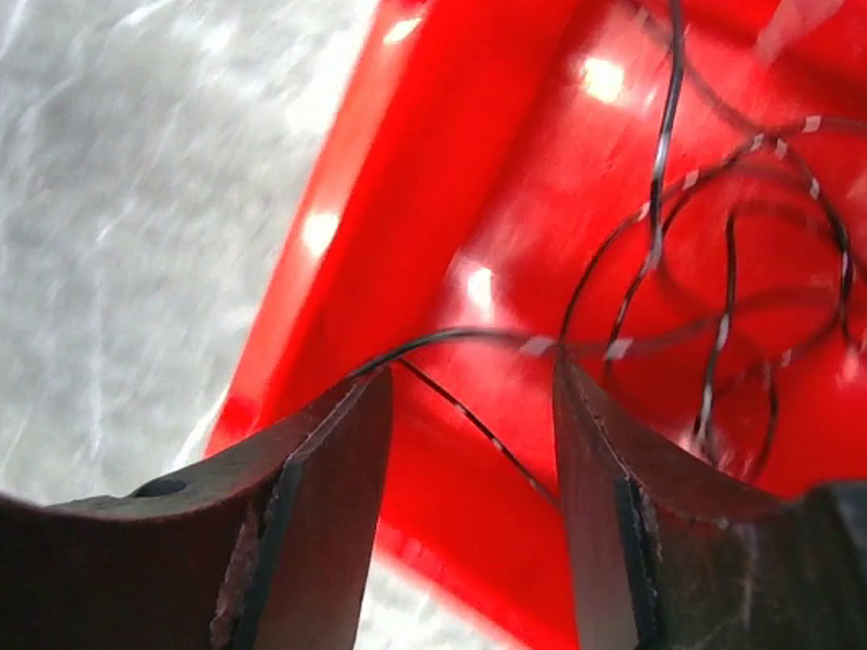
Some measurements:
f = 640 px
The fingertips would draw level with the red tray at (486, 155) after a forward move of 2.0 inches.
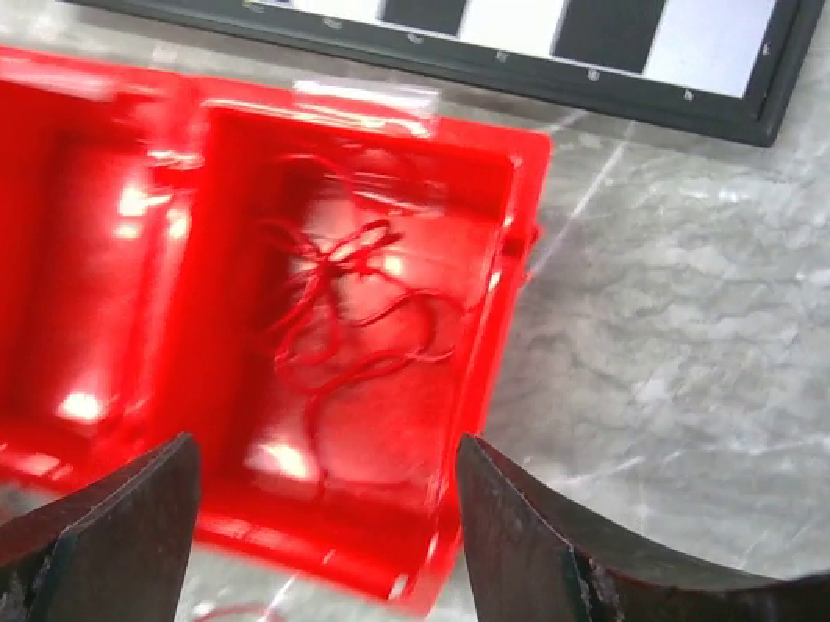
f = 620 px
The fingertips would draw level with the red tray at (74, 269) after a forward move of 5.8 inches.
